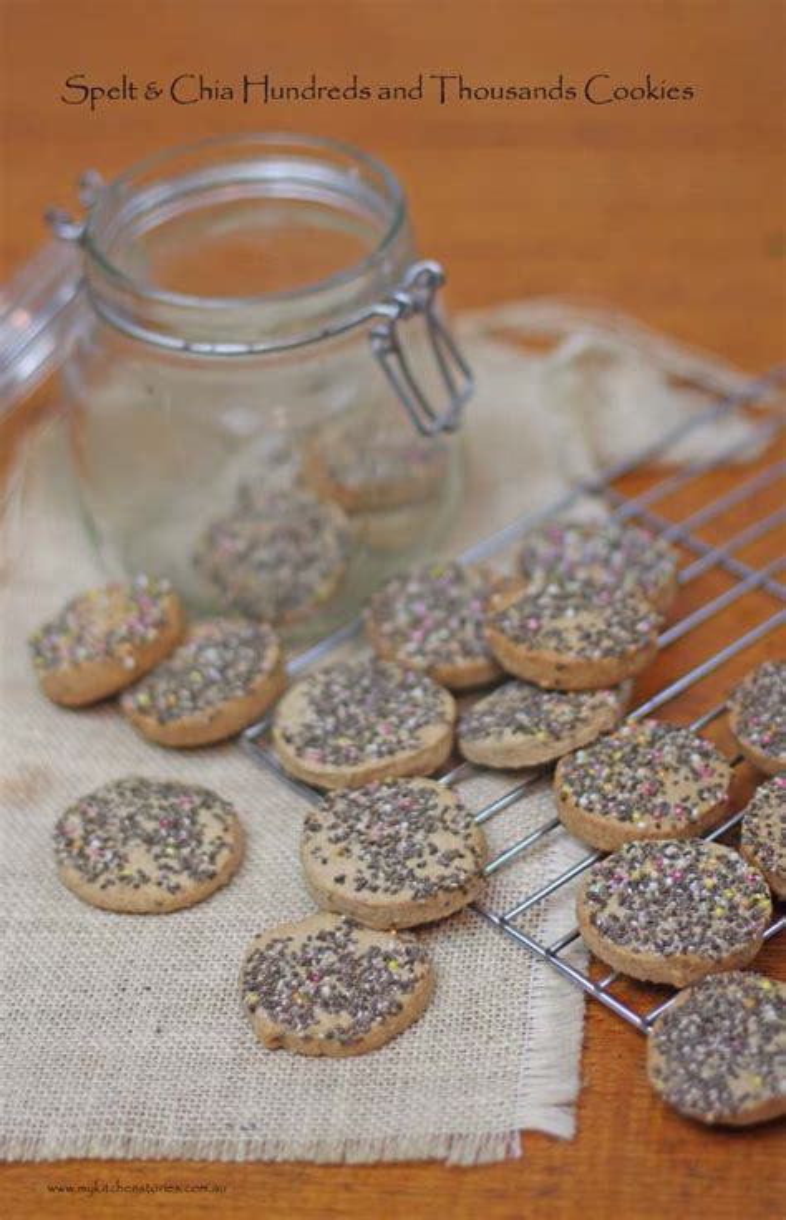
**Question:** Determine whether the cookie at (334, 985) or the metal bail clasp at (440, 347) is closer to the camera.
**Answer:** The cookie.

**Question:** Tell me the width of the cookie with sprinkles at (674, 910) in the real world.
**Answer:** Approx. 4.6 cm.

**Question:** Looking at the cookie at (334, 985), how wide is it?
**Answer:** Approx. 4.6 cm.

